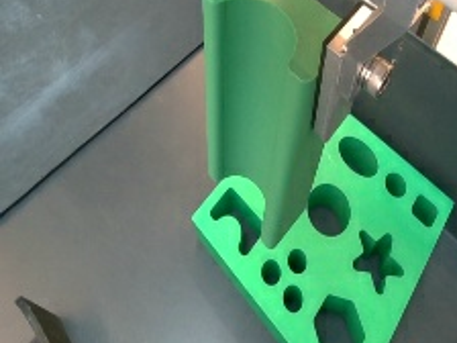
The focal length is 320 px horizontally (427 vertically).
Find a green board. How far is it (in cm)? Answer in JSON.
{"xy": [335, 290], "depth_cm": 34.8}
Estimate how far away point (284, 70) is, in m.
0.139
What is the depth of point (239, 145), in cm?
18.1
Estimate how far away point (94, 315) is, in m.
0.387
